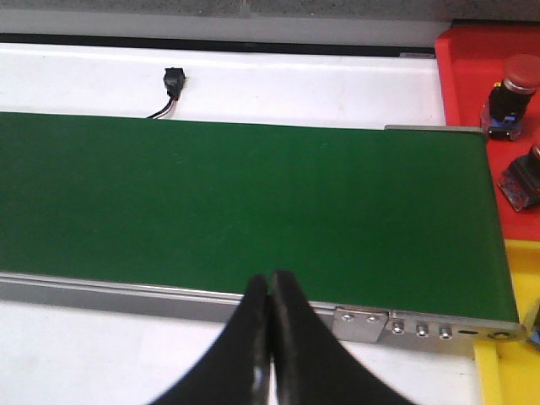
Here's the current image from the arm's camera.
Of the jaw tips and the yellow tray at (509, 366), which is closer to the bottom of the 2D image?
The yellow tray at (509, 366) is closer to the bottom edge than the jaw tips.
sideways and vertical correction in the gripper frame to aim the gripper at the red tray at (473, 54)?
Move the gripper 22.1cm right and 5.2cm up.
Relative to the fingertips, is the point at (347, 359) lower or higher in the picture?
In the picture, the point at (347, 359) appears lower than the fingertips.
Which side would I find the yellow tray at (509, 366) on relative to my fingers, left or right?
I'd say right.
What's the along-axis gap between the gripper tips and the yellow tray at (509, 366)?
About 14.1cm.
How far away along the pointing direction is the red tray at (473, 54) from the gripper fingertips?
About 38.8cm along the axis.
